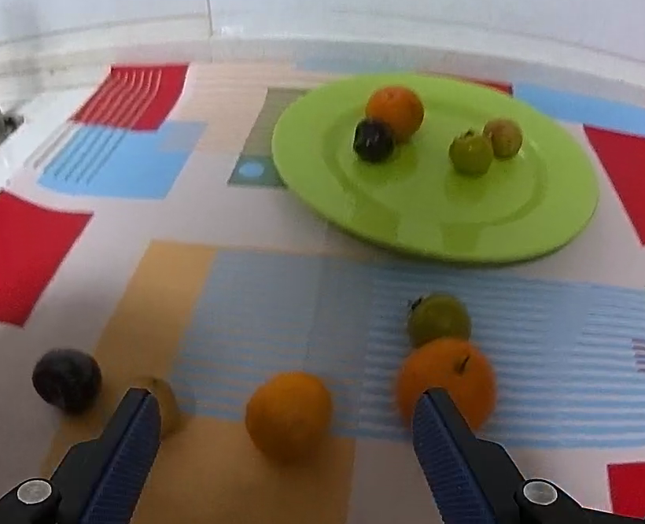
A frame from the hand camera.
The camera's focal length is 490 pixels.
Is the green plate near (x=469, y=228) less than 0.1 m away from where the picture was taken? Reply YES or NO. NO
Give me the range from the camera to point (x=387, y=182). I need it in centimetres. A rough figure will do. 30
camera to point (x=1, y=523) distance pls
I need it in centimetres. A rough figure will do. 6
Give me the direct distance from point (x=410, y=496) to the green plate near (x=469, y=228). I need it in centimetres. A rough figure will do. 15
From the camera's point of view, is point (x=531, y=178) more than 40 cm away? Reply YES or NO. NO
